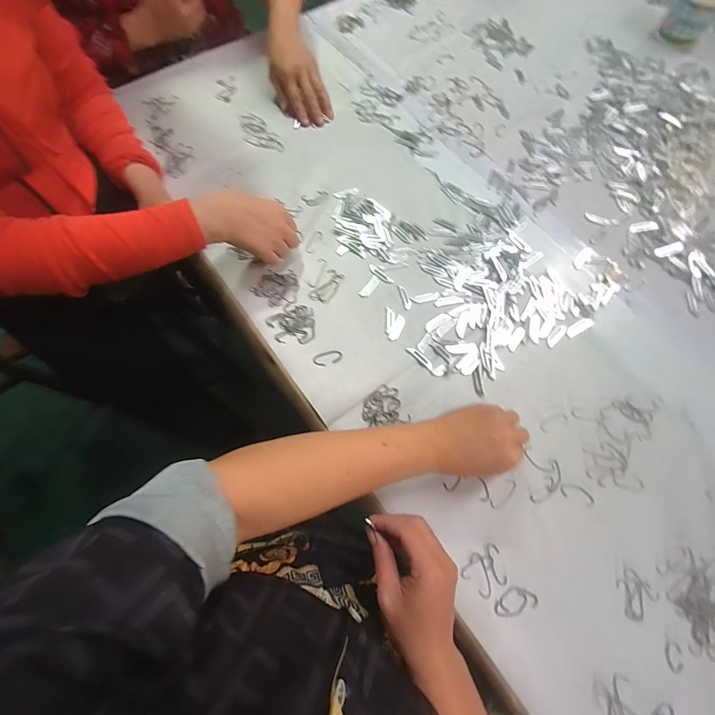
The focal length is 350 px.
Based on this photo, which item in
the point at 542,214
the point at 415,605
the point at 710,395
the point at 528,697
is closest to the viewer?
the point at 415,605

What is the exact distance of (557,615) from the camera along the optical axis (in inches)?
14.68

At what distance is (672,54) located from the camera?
2.309 feet

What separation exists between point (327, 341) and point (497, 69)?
2.150 ft

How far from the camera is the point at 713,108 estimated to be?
2.135ft

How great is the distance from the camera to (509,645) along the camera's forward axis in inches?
14.19

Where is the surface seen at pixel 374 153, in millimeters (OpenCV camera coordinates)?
(29, -350, 607)

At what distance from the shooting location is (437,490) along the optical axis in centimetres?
41.8

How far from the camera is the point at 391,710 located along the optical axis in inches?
8.93

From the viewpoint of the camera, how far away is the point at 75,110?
18.94 inches

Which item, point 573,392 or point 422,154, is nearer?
point 573,392

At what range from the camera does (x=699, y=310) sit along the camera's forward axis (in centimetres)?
50.1

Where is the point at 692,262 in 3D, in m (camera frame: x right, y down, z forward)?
(0.509, -0.144, 0.537)

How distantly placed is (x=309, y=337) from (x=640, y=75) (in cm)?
82.3

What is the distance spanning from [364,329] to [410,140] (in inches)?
14.56

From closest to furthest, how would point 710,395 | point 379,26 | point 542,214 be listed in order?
point 710,395, point 542,214, point 379,26

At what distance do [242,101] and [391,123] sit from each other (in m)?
0.27

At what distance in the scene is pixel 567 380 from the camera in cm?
47.1

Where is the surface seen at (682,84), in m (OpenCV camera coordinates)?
(0.619, -0.519, 0.673)

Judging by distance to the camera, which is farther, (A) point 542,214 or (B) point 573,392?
(A) point 542,214

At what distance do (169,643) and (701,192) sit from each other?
0.88 meters

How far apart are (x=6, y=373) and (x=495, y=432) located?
3.979ft

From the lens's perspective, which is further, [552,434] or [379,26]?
[379,26]
